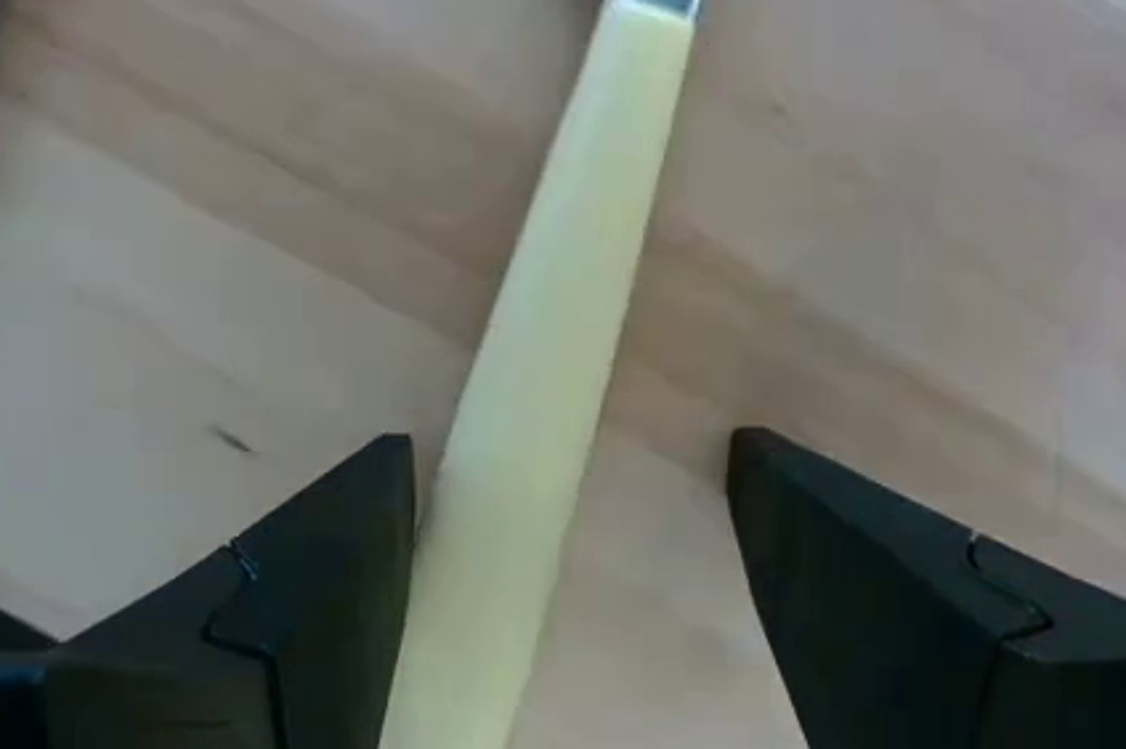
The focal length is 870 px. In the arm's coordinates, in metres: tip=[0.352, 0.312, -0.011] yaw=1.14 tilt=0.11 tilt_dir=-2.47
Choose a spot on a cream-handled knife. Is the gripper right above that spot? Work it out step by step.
Cream-handled knife: pixel (556, 362)
Going straight down, the gripper lands at: (594, 474)
Error right in the picture ≈ -0.004 m
Error up in the picture ≈ 0.019 m
Picture right, in the arm's axes = (cos(yaw), sin(yaw)) = (cos(1.14), sin(1.14)) = (0.418, 0.909)
Picture up, in the arm's axes = (-sin(yaw), cos(yaw)) = (-0.909, 0.418)
Move = error right * picture right + error up * picture up = -0.004 * (0.418, 0.909) + 0.019 * (-0.909, 0.418) = (-0.019, 0.004) m
New position = tip + move = (0.352, 0.312) + (-0.019, 0.004) = (0.333, 0.316) m
Length of the move = sqrt((-0.019)^2 + 0.004^2) = 0.019 m
Lined up (within 0.02 m)? 0.019 < 0.02, so yes
